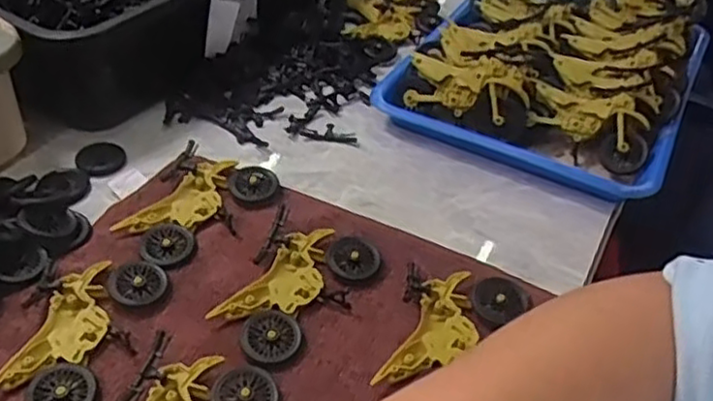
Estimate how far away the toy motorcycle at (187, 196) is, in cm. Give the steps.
Endpoints: (237, 161), (147, 260)
Real size ≈ 9.9 cm
Size in pixels = sqrt((237 - 147)^2 + (260 - 161)^2) = 134 px
Focal length ≈ 690 px
Distance = focal length * real size / size in pixels = 690 * 9.9 / 134 = 51.0 cm
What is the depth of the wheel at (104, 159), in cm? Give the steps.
Endpoints: (75, 165), (125, 152)
Real size ≈ 4.2 cm
Size in pixels = sqrt((125 - 75)^2 + (165 - 152)^2) = 52 px
Distance = focal length * real size / size in pixels = 690 * 4.2 / 52 = 55.7 cm
